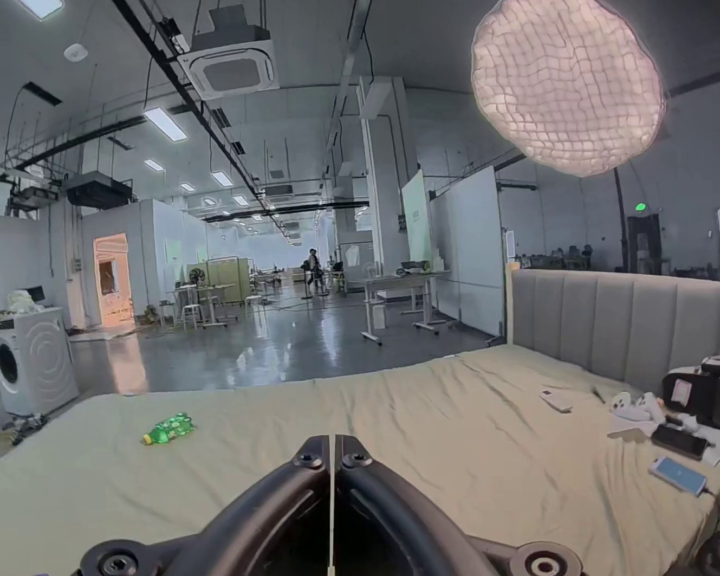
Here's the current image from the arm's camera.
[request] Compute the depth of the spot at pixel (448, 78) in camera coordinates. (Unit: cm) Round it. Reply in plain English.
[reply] Along the camera's viewing axis, the spot at pixel (448, 78) is 600 centimeters out.
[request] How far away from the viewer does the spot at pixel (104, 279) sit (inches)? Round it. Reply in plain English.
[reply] The depth of the spot at pixel (104, 279) is 225 inches.
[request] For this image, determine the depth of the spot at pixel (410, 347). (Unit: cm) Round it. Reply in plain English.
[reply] Looking through the camera, the spot at pixel (410, 347) is about 319 centimeters away.
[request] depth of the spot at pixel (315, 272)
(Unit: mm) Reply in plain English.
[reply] From the lens, the spot at pixel (315, 272) is about 7434 millimeters away.
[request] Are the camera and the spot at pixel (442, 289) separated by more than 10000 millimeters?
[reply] No
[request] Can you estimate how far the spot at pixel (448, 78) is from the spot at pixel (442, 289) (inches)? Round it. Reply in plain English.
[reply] The straight-line distance between the spot at pixel (442, 289) and the spot at pixel (448, 78) is 205 inches.
